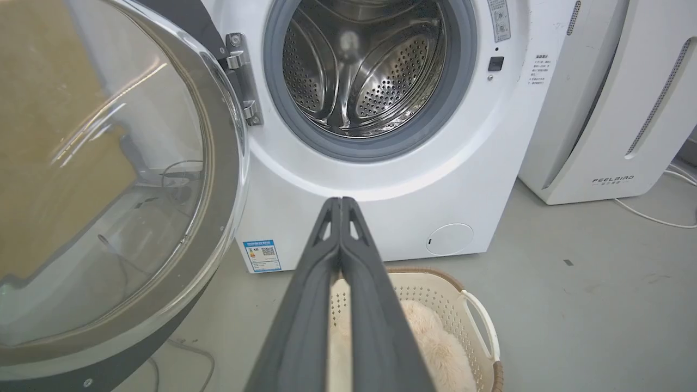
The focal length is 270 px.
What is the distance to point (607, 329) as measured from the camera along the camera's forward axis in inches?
20.70

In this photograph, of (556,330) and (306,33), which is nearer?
(556,330)

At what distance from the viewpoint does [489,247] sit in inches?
28.77

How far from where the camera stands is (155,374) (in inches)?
20.32

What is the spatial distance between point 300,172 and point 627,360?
736mm

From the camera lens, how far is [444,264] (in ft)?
2.276

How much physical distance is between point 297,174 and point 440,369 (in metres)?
0.389

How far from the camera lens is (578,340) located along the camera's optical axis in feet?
1.692

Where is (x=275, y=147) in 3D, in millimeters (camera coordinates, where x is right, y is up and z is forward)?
(-130, 76, 494)

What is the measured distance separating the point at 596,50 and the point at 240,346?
1071 millimetres

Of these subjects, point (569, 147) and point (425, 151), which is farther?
point (569, 147)

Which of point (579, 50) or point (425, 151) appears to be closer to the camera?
point (425, 151)

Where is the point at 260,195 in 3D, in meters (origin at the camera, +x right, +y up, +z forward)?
(-0.171, -0.014, 0.530)

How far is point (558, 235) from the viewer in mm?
751

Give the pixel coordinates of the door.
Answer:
(109, 180)

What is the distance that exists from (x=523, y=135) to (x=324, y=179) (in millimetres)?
389

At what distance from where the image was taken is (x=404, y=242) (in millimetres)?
637

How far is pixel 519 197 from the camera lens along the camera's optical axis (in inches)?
35.60
